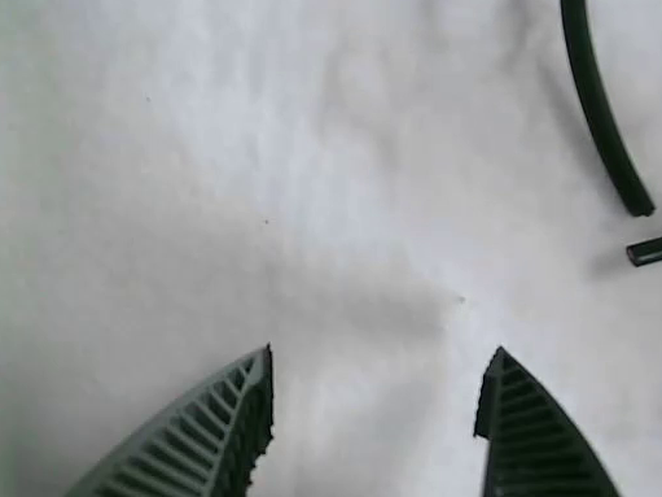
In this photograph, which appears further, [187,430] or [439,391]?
[439,391]

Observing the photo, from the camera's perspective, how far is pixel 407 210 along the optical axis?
0.447 ft

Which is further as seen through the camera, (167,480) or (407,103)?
(407,103)

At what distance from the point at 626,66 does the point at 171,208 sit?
107mm

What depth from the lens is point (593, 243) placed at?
13.1 centimetres

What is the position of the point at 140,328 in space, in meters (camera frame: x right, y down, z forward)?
(-0.049, 0.021, 0.149)

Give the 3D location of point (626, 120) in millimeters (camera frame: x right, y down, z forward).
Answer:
(63, -27, 128)

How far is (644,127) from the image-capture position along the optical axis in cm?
12.7

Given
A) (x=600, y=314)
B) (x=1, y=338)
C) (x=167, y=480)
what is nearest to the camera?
(x=167, y=480)

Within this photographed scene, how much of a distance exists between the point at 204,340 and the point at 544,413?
0.083 metres

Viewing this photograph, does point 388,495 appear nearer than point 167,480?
No

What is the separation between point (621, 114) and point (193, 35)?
97 millimetres

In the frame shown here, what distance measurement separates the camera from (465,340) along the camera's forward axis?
0.451ft

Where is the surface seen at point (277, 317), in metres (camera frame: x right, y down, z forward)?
(-0.013, 0.017, 0.143)

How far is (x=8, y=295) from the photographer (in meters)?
0.153

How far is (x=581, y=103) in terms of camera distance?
126mm

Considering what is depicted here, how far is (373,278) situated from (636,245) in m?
0.056

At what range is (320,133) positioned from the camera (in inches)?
5.40

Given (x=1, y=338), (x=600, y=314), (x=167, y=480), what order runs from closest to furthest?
(x=167, y=480), (x=600, y=314), (x=1, y=338)

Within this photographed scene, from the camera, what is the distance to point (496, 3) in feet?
0.423

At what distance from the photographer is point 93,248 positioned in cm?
14.8

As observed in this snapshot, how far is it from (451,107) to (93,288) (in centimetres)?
9.9

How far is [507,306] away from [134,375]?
0.311 ft
